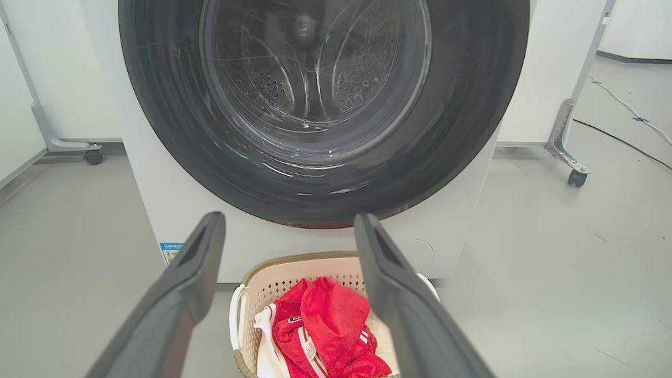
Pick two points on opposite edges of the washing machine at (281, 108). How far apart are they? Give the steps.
True span ≈ 51.4 cm
Endpoints: (114, 108), (505, 108)
Span in pixels = 505 - 114 = 391 px
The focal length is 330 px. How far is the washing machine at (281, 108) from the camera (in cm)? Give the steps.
Distance = focal length * true span / span in pixels = 330 * 51.4 / 391 = 43.4 cm
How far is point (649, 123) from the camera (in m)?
1.427
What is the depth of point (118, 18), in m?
0.385
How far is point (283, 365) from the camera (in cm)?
47.8
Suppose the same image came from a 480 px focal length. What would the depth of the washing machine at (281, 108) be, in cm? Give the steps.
Distance = focal length * true span / span in pixels = 480 * 51.4 / 391 = 63.1 cm
